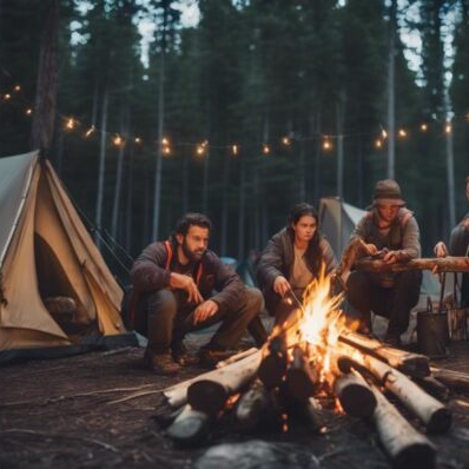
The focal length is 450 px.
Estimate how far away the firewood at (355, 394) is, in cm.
222.3
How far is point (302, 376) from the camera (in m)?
2.209
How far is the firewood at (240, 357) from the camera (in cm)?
318.5
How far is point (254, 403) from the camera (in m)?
2.254
